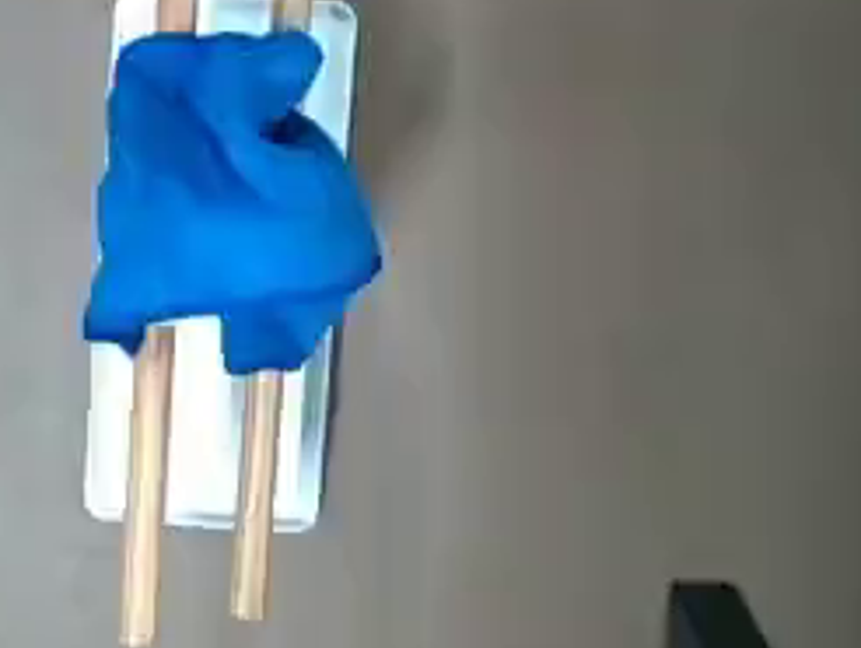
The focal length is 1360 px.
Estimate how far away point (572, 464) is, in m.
0.62
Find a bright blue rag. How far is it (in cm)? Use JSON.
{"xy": [229, 204], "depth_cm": 41.8}
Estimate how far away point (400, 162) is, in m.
0.60
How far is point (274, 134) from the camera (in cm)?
44.0
